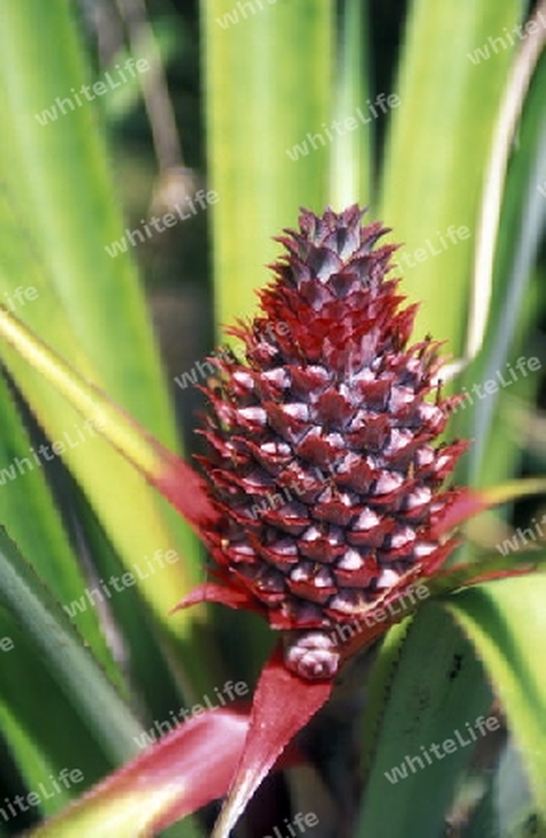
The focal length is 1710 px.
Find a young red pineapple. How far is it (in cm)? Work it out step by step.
Position in the image: (328, 442)
Opposite edges: (313, 676), (351, 207)
Apparent span = √((351 - 313)² + (676 - 207)²) = 471 px
Real span ≈ 12.8 cm
Distance from the camera = focal length × real span / apparent span = 1710 × 12.8 / 471 = 46.5 cm
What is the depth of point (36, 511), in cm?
51.9
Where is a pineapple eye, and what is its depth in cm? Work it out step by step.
Position in the image: (312, 656)
Opposite edges: (287, 639), (336, 671)
Apparent span = √((336 - 287)² + (671 - 639)²) = 59 px
Real span ≈ 1.6 cm
Distance from the camera = focal length × real span / apparent span = 1710 × 1.6 / 59 = 46.4 cm
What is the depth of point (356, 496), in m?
0.465
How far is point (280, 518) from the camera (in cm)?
46.1
